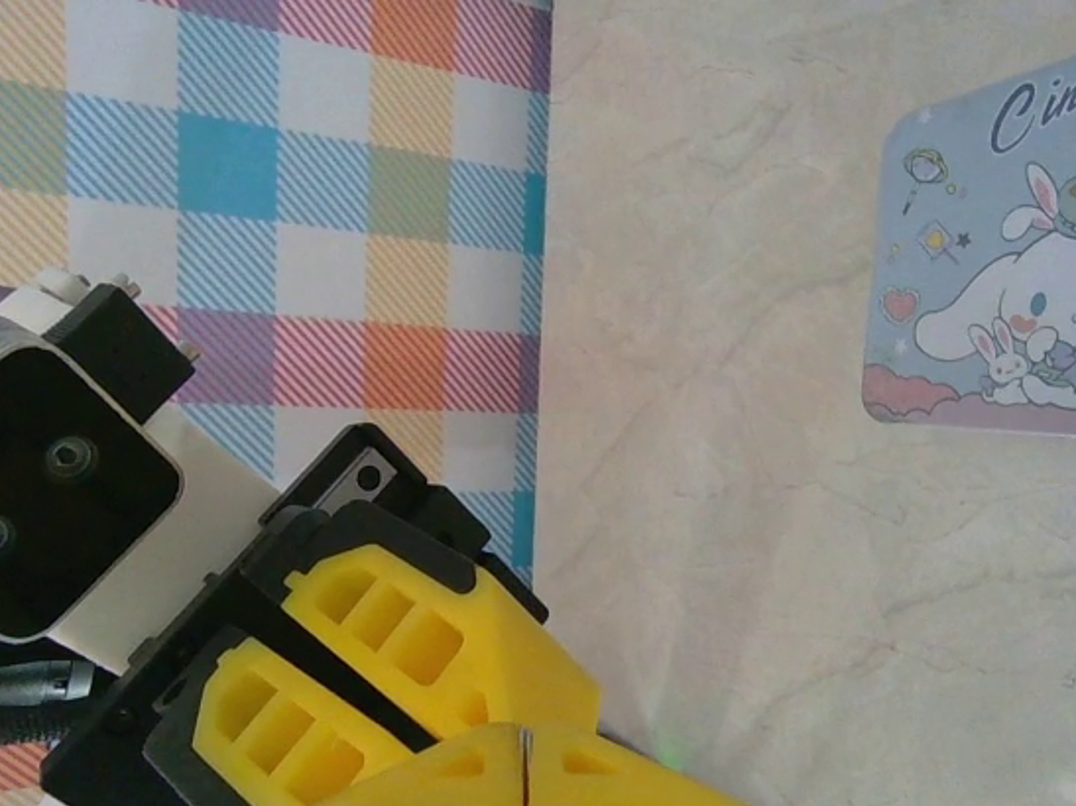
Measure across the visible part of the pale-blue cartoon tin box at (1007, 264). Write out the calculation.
Physical span ≈ 12.6 cm
Edges: (1007, 83), (1007, 427)
Apparent span = 427 − 83 = 344 px
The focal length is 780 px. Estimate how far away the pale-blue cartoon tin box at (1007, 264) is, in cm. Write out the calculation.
Depth = focal length × physical span ÷ apparent span = 780 × 12.6 ÷ 344 = 28.6 cm
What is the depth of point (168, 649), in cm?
15.0
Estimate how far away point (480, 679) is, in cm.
11.4
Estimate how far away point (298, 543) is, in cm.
15.1
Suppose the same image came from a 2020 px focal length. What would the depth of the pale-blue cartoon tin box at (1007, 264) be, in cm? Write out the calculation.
Depth = focal length × physical span ÷ apparent span = 2020 × 12.6 ÷ 344 = 74.0 cm
